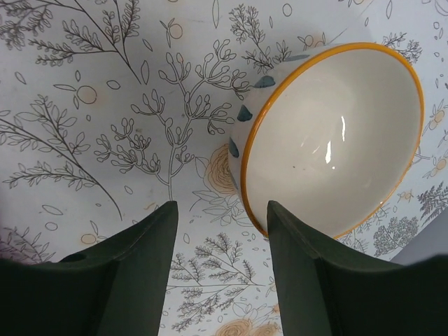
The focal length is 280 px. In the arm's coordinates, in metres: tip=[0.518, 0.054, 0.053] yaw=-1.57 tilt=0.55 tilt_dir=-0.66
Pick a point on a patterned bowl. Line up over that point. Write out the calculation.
Patterned bowl: pixel (324, 140)
Going straight down, the gripper lands at: (202, 177)
Gap right in the image ≈ 0.081 m
Gap up in the image ≈ 0.021 m
Image right, in the arm's axes = (cos(yaw), sin(yaw)) = (cos(-1.57), sin(-1.57)) = (0.001, -1.000)
Image up, in the arm's axes = (-sin(yaw), cos(yaw)) = (1.000, 0.001)
Move = gap right * image right + gap up * image up = 0.081 * (0.001, -1.000) + 0.021 * (1.000, 0.001) = (0.021, -0.081) m
Target = tip + move = (0.518, 0.054) + (0.021, -0.081) = (0.539, -0.027) m
Length of the move = sqrt(0.021^2 + (-0.081)^2) = 0.084 m
Lined up to begin with (within 0.02 m)? 0.084 >= 0.02, so no
